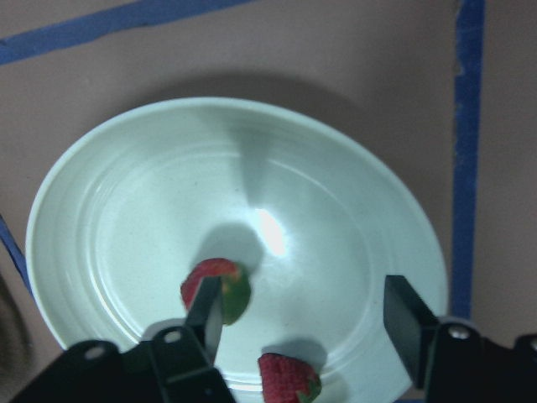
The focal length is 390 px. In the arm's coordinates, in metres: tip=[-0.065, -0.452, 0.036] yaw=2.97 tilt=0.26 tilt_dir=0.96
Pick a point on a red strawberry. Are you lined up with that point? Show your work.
Red strawberry: pixel (289, 379)
Going straight down, the gripper lands at: (308, 249)
Offset right in the picture ≈ -0.007 m
Offset up in the picture ≈ -0.071 m
Picture right, in the arm's axes = (cos(yaw), sin(yaw)) = (cos(2.97), sin(2.97)) = (-0.985, 0.171)
Picture up, in the arm's axes = (-sin(yaw), cos(yaw)) = (-0.171, -0.985)
Move = offset right · picture right + offset up · picture up = -0.007 · (-0.985, 0.171) + (-0.071) · (-0.171, -0.985) = (0.019, 0.069) m
New position = tip + move = (-0.065, -0.452) + (0.019, 0.069) = (-0.046, -0.383) m
Length of the move = √(0.019² + 0.069²) = 0.072 m
Lined up (within 0.02 m)? 0.072 ≥ 0.02, so no
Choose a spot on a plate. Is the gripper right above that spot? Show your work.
Plate: pixel (179, 182)
Going straight down, the gripper lands at: (308, 249)
Offset right in the picture ≈ -0.059 m
Offset up in the picture ≈ 0.033 m
Picture right, in the arm's axes = (cos(yaw), sin(yaw)) = (cos(2.97), sin(2.97)) = (-0.985, 0.171)
Picture up, in the arm's axes = (-sin(yaw), cos(yaw)) = (-0.171, -0.985)
Move = offset right · picture right + offset up · picture up = -0.059 · (-0.985, 0.171) + 0.033 · (-0.171, -0.985) = (0.052, -0.043) m
New position = tip + move = (-0.065, -0.452) + (0.052, -0.043) = (-0.013, -0.495) m
Length of the move = √(0.052² + (-0.043)²) = 0.067 m
Lined up (within 0.02 m)? 0.067 ≥ 0.02, so no
